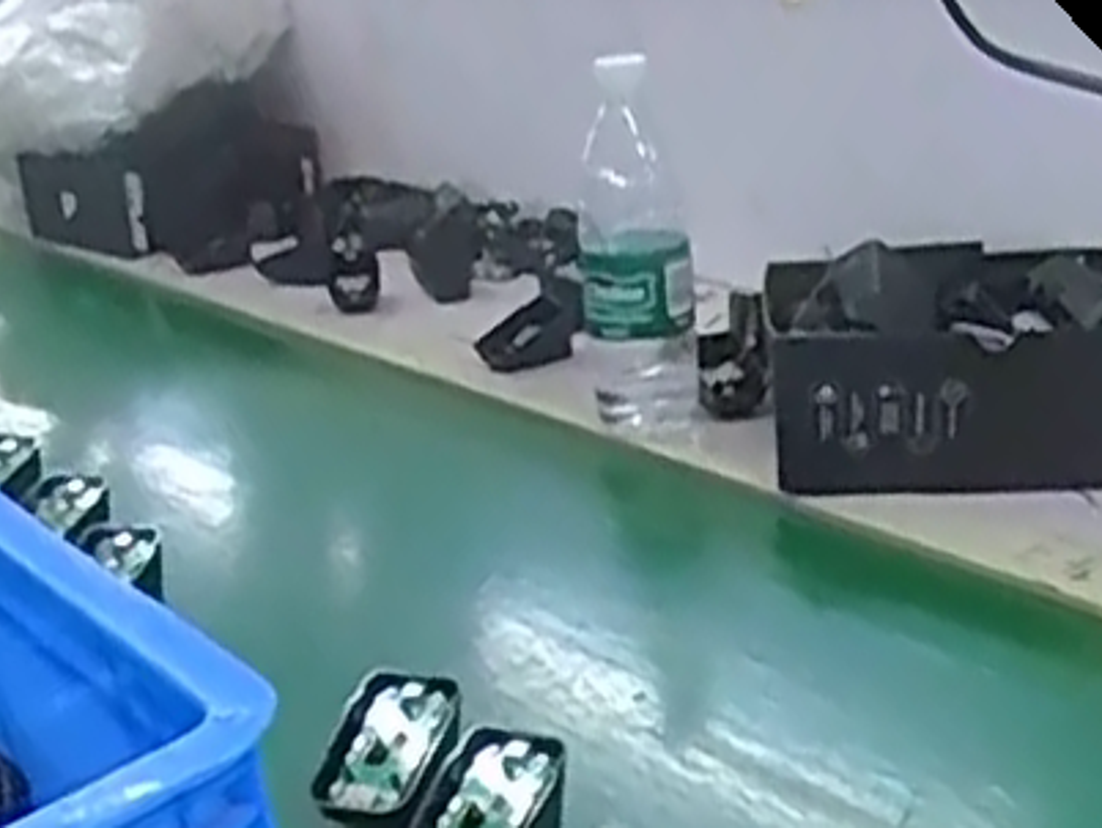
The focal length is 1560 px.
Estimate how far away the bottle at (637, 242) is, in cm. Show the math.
Edge pixels: (614, 54), (656, 431)
Real size ~ 23.2 cm
Size in pixels = sqrt((656 - 614)**2 + (431 - 54)**2) = 379 px
Depth = focal length * real size / size in pixels = 1560 * 23.2 / 379 = 95.5 cm
